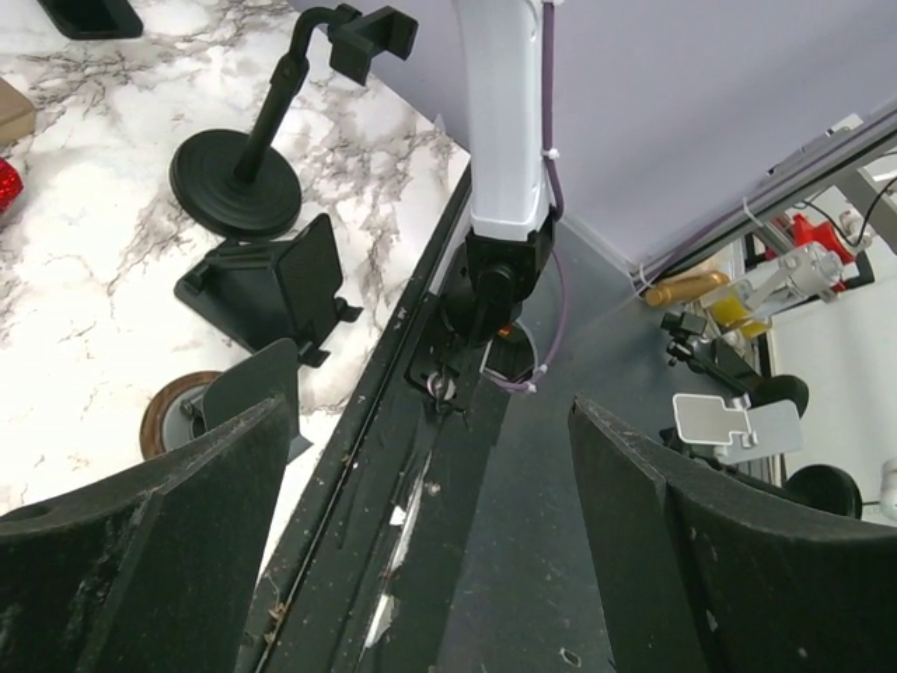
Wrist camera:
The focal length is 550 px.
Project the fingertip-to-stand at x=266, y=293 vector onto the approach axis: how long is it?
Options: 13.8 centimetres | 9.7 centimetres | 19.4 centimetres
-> 19.4 centimetres
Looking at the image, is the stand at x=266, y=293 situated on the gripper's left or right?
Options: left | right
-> left
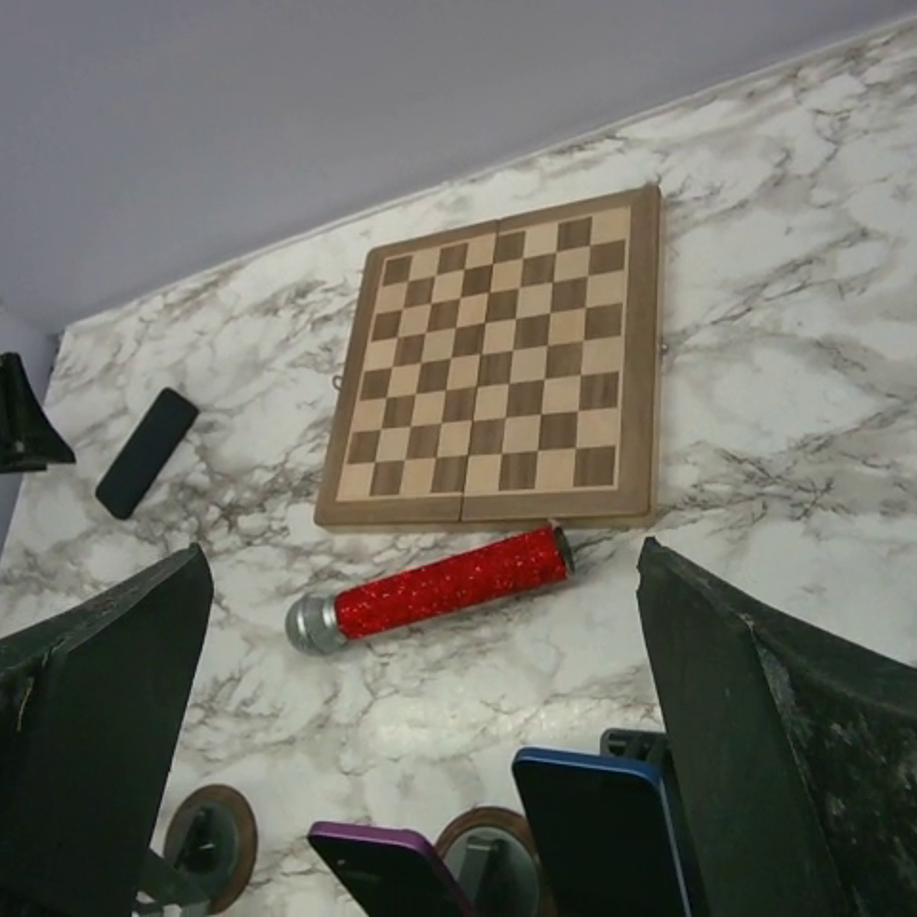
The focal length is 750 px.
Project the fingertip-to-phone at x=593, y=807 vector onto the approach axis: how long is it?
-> 1.9 centimetres
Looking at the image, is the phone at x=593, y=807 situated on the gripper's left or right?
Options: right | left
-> right
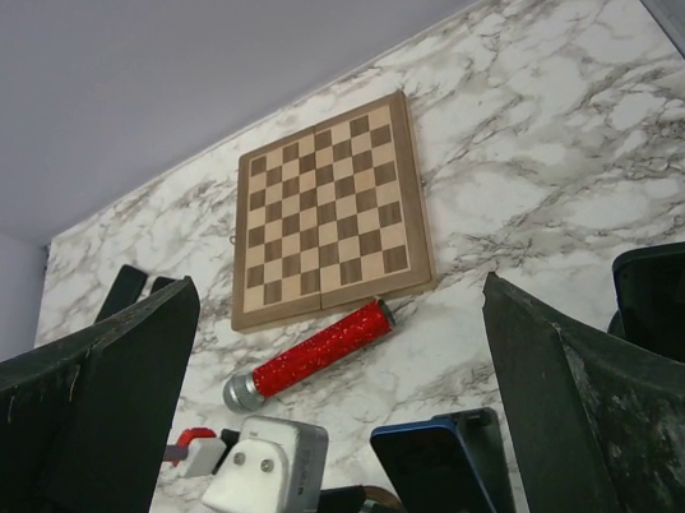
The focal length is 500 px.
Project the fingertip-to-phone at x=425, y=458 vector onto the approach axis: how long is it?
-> 2.8 centimetres
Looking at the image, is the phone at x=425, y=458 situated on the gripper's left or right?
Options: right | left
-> right
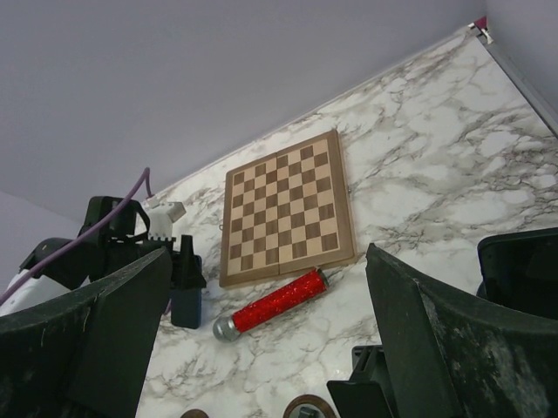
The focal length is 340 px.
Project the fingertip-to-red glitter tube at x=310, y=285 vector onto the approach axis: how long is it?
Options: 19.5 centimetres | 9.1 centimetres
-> 19.5 centimetres
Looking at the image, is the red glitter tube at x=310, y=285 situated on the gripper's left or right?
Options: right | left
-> right
